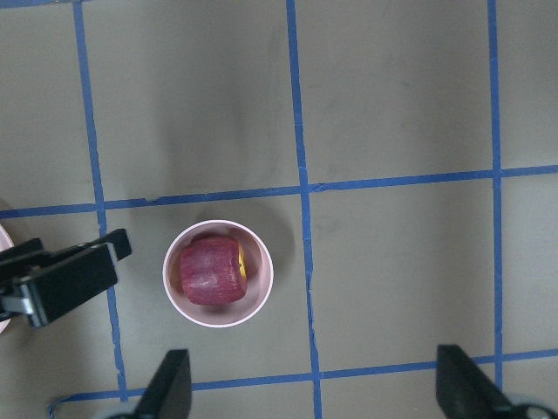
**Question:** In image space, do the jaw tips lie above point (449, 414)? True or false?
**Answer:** True.

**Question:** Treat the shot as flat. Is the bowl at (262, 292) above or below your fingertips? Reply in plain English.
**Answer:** The bowl at (262, 292) appears above the fingertips in the shot.

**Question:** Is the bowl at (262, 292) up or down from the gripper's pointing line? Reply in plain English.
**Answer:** Go down.

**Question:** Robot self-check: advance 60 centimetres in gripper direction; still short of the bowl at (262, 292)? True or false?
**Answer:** False

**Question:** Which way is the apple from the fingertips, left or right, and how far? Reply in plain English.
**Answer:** 8.8 centimetres left or so.

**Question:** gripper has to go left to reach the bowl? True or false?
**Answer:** True

